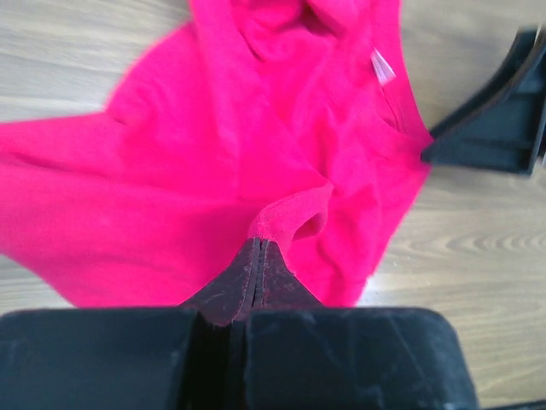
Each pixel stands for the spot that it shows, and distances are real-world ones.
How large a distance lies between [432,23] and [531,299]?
327mm

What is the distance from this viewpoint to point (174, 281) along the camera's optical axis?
27.6 cm

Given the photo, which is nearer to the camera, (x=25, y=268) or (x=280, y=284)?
(x=280, y=284)

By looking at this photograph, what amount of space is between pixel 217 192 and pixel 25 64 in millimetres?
172

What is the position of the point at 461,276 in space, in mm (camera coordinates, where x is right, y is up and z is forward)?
(201, -72, 357)

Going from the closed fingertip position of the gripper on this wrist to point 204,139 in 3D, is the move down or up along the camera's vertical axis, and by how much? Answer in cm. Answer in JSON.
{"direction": "up", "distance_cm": 7.4}

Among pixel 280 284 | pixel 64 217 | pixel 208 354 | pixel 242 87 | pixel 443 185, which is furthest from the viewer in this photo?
pixel 443 185

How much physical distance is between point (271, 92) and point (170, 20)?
0.101m

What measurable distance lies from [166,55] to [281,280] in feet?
0.813

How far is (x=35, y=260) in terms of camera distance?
24.4 cm

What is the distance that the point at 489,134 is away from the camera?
0.260 metres

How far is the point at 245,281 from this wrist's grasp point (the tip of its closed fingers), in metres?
0.054

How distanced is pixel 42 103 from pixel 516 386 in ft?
1.822

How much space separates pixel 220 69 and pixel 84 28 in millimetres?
108

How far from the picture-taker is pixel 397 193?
1.056ft

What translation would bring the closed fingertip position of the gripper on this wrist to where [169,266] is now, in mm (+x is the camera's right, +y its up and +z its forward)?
(-81, -31, 125)

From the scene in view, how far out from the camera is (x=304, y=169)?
286mm

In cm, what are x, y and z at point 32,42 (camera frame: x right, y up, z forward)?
(-18.3, 12.6, 25.0)

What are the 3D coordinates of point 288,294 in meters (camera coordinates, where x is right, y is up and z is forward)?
(0.003, -0.022, 0.086)

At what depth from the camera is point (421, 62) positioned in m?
0.333

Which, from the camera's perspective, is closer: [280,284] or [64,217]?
[280,284]

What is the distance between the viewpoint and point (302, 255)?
0.982 feet

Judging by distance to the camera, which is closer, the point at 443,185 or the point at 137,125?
the point at 137,125

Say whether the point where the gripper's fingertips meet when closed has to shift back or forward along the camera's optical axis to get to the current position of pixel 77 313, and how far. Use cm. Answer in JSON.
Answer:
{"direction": "back", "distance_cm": 11.6}

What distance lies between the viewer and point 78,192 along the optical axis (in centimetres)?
24.9

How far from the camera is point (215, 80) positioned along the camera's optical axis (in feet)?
0.898

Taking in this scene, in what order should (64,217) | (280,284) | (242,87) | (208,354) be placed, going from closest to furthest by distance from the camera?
(208,354) < (280,284) < (64,217) < (242,87)
